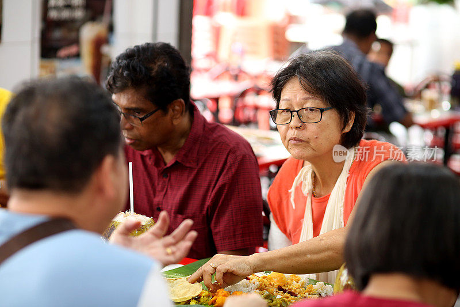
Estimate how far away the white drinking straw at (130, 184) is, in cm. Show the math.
Opposite edges: (130, 161), (132, 213)
Physical size ~ 10.4 cm
Size in pixels = sqrt((132 - 130)**2 + (213 - 161)**2) = 52 px
Focal length ~ 1570 px
Depth = focal length * physical size / size in pixels = 1570 * 10.4 / 52 = 314.0 cm
